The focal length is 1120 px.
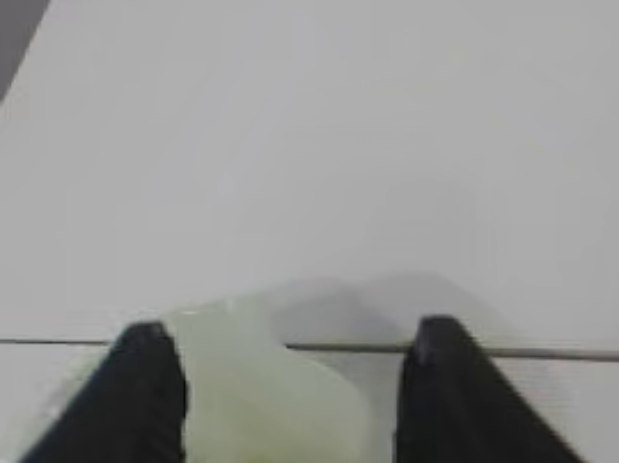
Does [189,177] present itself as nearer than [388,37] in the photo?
No

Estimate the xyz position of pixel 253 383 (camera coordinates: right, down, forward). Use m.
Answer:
(-0.020, 0.055, 0.414)

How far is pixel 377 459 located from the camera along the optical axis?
40.1cm

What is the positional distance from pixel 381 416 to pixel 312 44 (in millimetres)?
225

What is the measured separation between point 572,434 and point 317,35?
0.282 meters

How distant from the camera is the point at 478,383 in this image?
102 millimetres

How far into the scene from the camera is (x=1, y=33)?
1379 mm

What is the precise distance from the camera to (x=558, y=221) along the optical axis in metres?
0.405

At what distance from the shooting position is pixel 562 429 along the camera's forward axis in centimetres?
36.4

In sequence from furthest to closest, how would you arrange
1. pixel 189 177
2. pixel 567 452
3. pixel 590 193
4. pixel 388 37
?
pixel 189 177 → pixel 388 37 → pixel 590 193 → pixel 567 452

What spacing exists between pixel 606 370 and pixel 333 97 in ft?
0.728

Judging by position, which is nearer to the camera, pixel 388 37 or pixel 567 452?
pixel 567 452

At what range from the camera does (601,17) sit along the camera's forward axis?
1.427 ft

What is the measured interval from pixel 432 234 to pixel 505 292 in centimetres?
5.0

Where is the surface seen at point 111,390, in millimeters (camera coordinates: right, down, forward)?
(-17, 14, 101)

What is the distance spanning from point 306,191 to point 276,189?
2.2 cm

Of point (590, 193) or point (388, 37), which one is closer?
point (590, 193)

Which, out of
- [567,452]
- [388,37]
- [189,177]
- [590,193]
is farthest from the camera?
[189,177]

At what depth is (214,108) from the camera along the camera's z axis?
616 millimetres

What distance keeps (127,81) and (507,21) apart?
312 mm

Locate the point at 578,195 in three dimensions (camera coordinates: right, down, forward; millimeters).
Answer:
(96, -13, 403)

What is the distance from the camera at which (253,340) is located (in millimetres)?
404

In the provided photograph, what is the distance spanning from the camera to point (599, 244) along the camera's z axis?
15.23 inches
